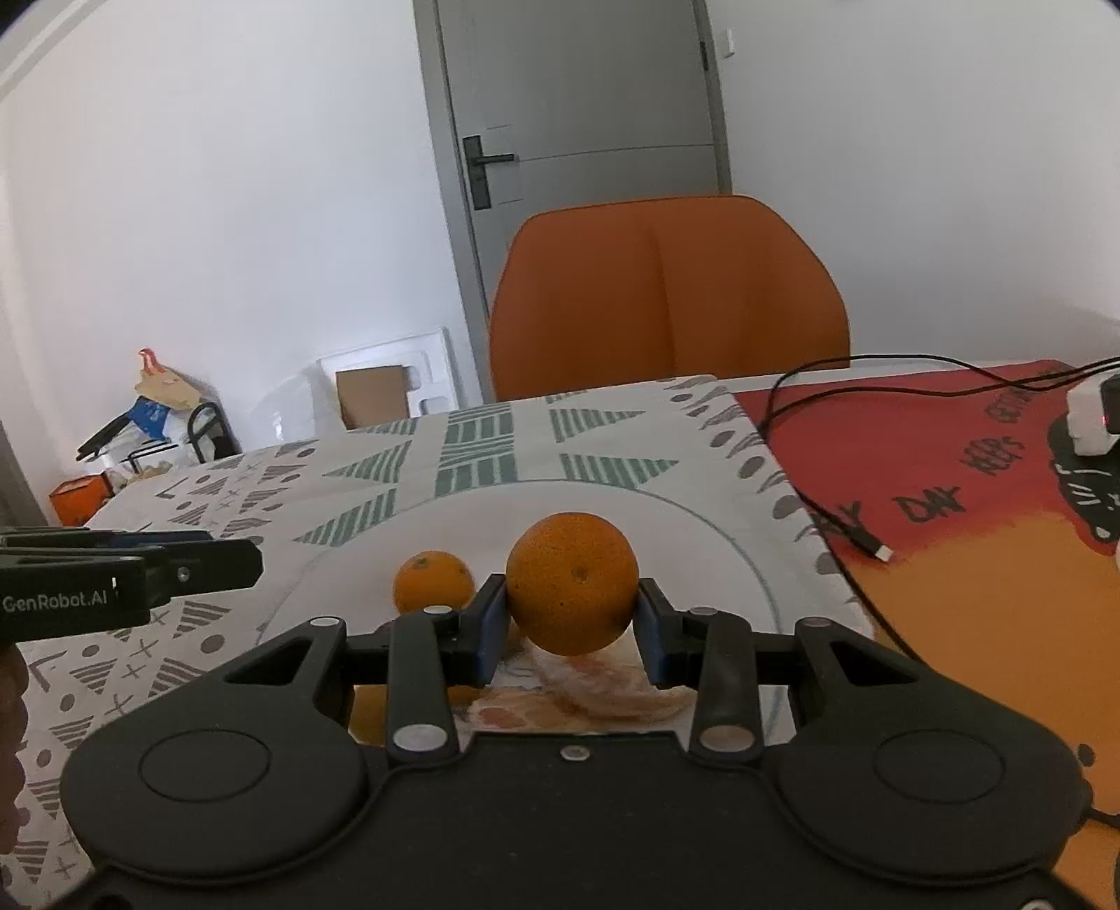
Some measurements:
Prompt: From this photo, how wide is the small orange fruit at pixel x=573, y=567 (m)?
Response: 0.031 m

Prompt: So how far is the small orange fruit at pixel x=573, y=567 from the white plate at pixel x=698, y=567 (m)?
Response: 0.105 m

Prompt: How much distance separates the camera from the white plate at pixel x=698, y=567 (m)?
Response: 0.208 m

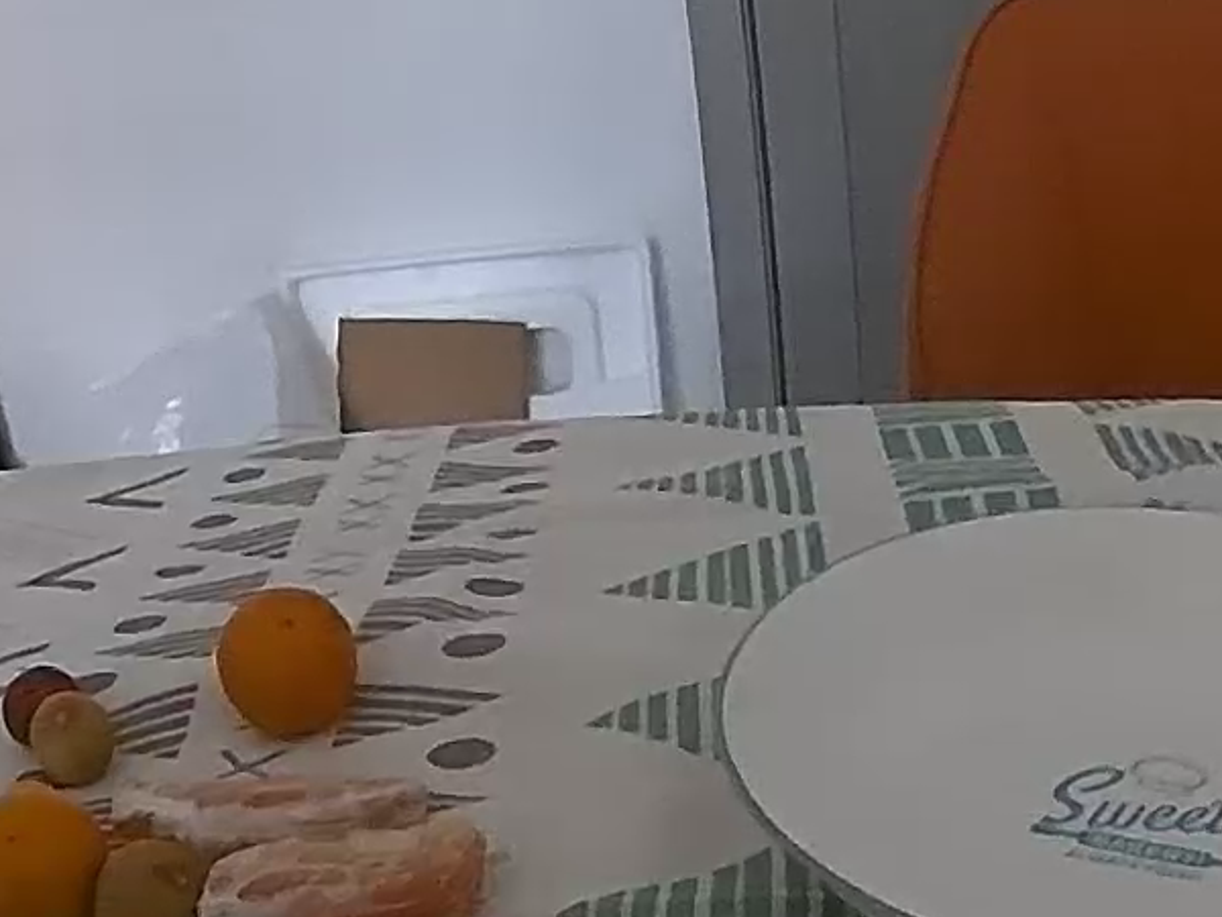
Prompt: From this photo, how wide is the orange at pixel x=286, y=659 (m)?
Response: 0.041 m

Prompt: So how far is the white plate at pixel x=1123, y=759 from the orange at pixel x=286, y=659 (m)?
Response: 0.231 m

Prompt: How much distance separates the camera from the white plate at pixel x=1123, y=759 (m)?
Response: 0.367 m

